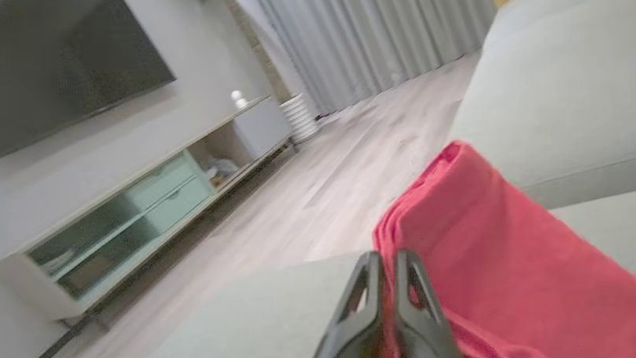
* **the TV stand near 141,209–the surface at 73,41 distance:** 3 ft
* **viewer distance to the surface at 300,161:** 10 ft
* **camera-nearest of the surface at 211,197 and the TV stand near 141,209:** the TV stand near 141,209
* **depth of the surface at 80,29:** 8 ft
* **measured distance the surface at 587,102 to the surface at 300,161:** 8 ft
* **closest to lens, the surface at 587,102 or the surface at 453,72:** the surface at 587,102
